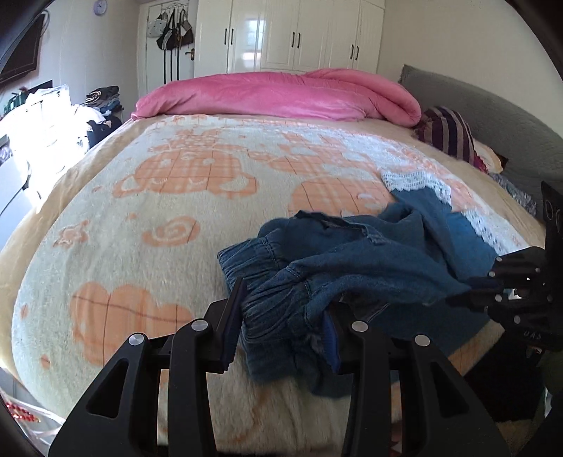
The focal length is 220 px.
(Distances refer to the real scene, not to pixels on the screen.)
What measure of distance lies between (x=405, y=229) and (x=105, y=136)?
174.4 centimetres

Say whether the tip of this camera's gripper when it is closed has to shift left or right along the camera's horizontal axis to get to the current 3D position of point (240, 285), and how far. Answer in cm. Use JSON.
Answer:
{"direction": "left", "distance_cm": 2.0}

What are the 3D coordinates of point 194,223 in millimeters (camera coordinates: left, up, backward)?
(106, 10, -252)

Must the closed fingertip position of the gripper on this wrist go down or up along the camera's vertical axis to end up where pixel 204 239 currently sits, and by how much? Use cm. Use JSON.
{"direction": "up", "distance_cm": 2.5}

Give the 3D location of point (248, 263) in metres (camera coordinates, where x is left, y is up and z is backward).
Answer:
(0.021, -0.021, -0.145)

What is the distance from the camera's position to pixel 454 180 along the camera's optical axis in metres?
0.481

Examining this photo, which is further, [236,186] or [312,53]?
[312,53]

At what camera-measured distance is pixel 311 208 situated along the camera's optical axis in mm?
304

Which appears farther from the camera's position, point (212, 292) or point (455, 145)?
point (455, 145)

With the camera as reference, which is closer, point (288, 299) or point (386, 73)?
point (288, 299)

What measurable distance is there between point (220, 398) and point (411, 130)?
1.574 meters

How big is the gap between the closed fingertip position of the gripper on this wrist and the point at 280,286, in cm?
1.7

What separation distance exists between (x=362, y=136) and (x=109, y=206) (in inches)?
29.62

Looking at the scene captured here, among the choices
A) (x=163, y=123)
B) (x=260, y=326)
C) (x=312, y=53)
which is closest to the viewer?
(x=260, y=326)

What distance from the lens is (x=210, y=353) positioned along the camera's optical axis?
0.064 meters

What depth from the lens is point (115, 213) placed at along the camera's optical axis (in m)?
0.248

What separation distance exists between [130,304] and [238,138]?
0.458m

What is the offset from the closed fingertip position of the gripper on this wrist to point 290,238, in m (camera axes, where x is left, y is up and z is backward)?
(-0.008, 0.030, -0.021)

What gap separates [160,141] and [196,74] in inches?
90.51

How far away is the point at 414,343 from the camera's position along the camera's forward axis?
0.060 m

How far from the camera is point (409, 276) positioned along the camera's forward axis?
0.123m

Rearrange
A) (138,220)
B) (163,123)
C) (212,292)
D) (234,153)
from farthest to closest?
(163,123), (234,153), (138,220), (212,292)

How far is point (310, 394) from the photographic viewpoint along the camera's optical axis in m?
0.129

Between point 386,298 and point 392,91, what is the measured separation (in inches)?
55.70

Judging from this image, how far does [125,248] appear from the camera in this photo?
20.5 cm

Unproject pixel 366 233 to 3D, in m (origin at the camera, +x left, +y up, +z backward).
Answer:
(-0.061, -0.001, -0.145)

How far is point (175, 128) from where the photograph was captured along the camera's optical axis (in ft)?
1.806
